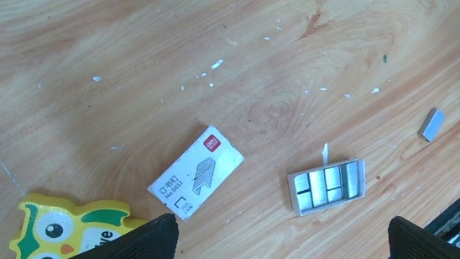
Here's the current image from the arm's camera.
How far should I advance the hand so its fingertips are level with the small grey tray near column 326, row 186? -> approx. 8.7 centimeters
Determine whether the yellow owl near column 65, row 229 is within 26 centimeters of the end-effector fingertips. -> yep
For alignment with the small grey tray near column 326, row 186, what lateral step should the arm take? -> 3.2 centimeters right
